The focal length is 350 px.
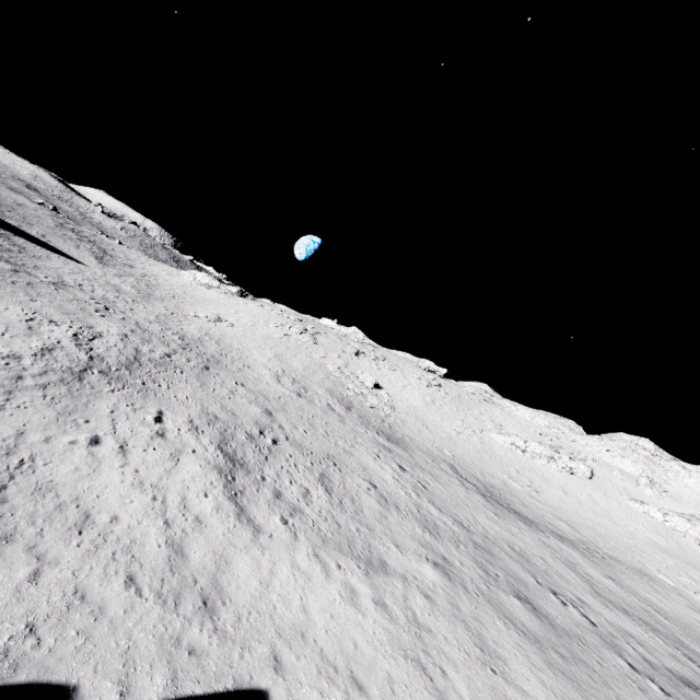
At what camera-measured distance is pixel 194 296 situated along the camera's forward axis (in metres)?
52.1

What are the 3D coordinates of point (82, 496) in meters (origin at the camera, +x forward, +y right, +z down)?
(10.54, -8.05, 4.40)

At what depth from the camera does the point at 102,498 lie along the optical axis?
35.4 ft

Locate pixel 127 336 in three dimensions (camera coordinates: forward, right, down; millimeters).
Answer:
(24469, -15561, -956)

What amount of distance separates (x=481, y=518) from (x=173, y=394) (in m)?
20.3

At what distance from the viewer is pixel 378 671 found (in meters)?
9.16

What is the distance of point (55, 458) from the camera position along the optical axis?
11.4 m

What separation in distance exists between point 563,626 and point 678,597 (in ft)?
66.9

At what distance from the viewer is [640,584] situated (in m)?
25.0

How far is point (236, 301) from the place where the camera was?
197ft

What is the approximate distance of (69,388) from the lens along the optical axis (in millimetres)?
15227

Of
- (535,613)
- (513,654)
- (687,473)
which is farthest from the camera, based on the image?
(687,473)

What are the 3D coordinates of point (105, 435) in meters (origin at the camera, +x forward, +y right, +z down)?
(13.59, -9.49, 3.33)

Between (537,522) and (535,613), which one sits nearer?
(535,613)

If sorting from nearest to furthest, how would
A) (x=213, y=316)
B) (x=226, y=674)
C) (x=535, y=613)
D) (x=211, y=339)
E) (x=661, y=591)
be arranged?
(x=226, y=674) → (x=535, y=613) → (x=661, y=591) → (x=211, y=339) → (x=213, y=316)

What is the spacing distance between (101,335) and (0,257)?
46.7 feet

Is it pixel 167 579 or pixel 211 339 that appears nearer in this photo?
pixel 167 579

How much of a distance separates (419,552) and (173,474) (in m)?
10.8

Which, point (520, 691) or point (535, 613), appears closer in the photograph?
point (520, 691)

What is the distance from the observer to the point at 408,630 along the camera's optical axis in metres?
10.8

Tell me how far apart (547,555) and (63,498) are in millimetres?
24882

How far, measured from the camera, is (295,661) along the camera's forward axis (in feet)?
28.1

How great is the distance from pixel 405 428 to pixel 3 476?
108ft
